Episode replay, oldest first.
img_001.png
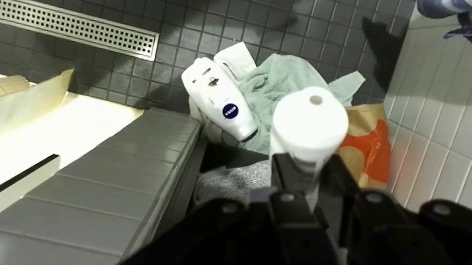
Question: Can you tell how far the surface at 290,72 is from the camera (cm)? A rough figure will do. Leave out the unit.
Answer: 105

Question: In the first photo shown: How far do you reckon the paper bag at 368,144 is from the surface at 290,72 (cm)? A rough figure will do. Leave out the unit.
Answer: 31

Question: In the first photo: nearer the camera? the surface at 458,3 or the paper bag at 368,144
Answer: surface at 458,3

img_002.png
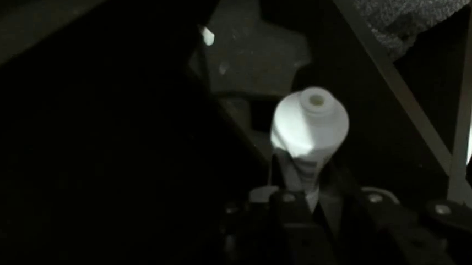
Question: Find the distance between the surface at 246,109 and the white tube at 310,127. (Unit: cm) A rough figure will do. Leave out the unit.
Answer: 15

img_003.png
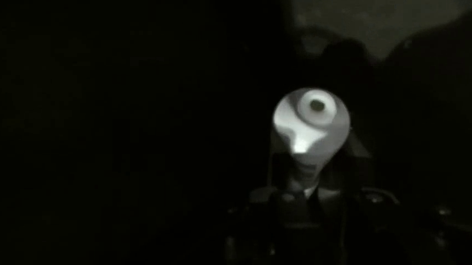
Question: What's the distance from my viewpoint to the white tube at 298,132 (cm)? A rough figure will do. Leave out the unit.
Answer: 14

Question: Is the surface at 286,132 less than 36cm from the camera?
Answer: Yes

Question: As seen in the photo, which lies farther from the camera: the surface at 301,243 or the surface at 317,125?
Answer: surface at 317,125

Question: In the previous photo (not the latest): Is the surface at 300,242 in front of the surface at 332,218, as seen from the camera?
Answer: Yes

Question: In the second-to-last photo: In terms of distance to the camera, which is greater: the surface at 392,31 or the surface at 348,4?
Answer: surface at 392,31

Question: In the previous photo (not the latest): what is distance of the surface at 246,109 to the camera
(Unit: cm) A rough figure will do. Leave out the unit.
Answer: 30

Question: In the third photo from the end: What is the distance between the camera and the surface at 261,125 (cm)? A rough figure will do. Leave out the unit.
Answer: 103

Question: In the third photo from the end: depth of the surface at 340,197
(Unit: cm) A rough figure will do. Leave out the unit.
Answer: 14

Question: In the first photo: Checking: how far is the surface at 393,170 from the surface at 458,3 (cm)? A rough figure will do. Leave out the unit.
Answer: 47

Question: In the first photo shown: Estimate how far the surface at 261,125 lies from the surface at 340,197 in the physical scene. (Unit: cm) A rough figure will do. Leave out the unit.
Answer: 90

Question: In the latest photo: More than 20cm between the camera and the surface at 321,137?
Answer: No

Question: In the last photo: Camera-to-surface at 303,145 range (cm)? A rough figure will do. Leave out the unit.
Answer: 14

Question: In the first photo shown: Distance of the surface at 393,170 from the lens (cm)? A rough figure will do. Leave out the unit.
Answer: 91

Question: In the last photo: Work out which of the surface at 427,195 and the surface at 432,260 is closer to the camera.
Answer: surface at 432,260

